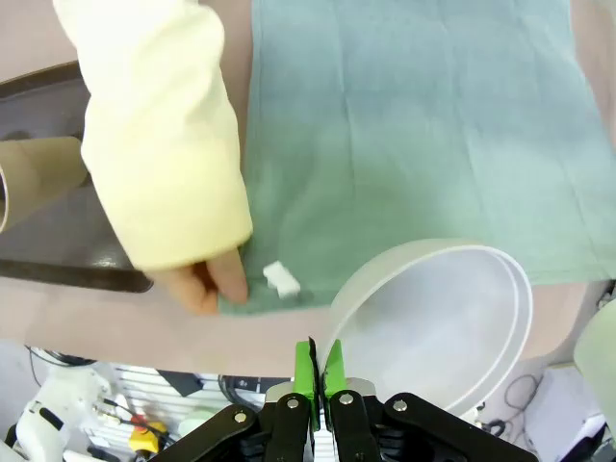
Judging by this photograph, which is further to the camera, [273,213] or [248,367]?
[248,367]

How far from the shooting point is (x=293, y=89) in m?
0.330

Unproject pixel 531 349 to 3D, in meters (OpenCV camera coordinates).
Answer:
(0.373, 0.187, 0.473)

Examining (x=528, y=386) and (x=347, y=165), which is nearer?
(x=347, y=165)

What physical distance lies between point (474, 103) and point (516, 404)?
2163mm

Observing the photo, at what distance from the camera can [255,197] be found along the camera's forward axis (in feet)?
1.179

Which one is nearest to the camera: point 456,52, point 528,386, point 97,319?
point 456,52

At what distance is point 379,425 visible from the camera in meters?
0.090

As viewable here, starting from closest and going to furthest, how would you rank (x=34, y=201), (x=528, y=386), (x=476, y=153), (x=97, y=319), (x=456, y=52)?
(x=34, y=201)
(x=456, y=52)
(x=476, y=153)
(x=97, y=319)
(x=528, y=386)

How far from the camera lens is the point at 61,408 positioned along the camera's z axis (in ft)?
1.720

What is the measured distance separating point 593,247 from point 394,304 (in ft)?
1.437

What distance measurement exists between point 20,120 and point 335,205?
0.437 meters

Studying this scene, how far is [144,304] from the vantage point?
437 mm

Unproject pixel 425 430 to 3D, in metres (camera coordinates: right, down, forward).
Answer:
(0.033, 0.054, 0.083)

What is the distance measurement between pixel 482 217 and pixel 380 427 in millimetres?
349

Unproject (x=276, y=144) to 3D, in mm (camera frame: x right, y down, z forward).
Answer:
(-31, -94, 350)

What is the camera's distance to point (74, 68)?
30.8 centimetres

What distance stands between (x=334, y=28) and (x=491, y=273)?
0.291 metres

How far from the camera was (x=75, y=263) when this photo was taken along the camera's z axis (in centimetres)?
41.2

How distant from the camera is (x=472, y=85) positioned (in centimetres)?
33.1

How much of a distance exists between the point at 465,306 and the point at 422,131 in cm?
24.8

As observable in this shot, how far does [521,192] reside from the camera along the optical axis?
1.211ft
